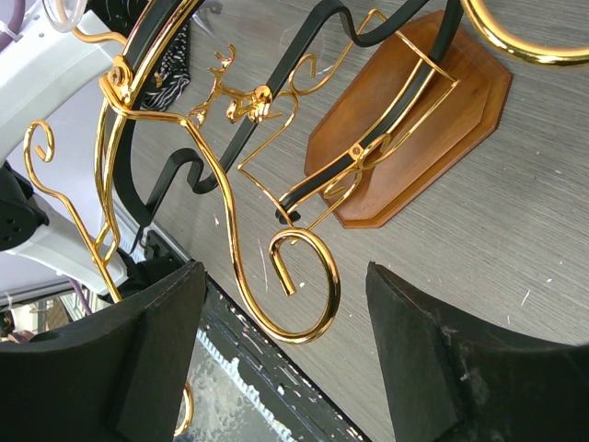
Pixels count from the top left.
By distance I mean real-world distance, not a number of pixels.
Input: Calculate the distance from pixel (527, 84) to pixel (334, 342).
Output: 349 mm.
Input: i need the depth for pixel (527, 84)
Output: 295 mm.
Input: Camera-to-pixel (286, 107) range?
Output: 463 mm.
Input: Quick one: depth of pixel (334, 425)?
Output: 490 mm.
